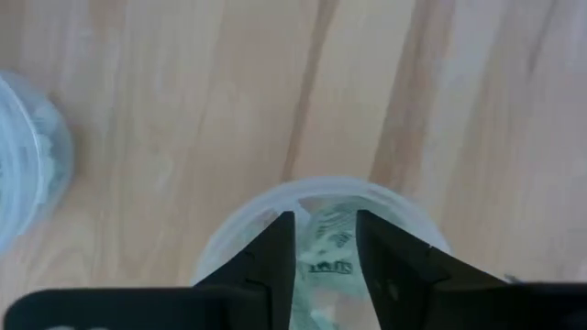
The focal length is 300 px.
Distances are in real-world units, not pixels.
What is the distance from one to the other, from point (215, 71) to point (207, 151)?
0.04 meters

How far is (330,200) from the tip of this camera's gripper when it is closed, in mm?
48

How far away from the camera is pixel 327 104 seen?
152mm

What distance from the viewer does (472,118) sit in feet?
0.51

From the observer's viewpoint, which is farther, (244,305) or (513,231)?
(513,231)

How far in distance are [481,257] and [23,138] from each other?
0.781 ft

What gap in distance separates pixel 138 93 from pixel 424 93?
0.475 feet

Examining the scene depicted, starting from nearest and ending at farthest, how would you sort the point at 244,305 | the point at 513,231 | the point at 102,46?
the point at 244,305 → the point at 102,46 → the point at 513,231

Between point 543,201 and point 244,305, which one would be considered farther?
point 543,201

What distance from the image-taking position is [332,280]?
161 mm

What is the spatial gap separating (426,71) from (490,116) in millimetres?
43

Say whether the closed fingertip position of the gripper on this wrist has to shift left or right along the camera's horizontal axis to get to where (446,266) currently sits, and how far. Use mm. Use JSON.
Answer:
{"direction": "right", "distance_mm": 23}

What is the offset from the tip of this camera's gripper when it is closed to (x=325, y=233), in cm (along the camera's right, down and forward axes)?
(0.5, 1.5, 4.5)

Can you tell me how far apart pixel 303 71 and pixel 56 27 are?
12.1 centimetres

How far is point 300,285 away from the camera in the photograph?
157 millimetres

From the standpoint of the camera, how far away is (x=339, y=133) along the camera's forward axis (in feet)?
0.51

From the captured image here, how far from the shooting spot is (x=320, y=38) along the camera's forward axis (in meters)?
0.15

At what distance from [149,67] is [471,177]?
177 millimetres

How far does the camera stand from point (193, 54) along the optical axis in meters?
0.15

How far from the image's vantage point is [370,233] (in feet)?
0.29

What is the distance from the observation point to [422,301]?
0.06m

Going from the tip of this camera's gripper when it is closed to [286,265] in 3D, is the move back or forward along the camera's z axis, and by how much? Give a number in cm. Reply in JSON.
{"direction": "back", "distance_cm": 3.0}

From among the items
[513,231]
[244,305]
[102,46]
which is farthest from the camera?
[513,231]

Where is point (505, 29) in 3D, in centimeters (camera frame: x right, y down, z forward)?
(10.7, -7.1, 15.0)

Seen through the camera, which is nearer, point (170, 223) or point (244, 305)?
point (244, 305)

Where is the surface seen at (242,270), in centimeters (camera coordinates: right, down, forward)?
(-1.1, 2.2, 6.4)

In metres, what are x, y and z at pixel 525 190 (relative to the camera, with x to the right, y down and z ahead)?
(0.126, 0.012, 0.162)
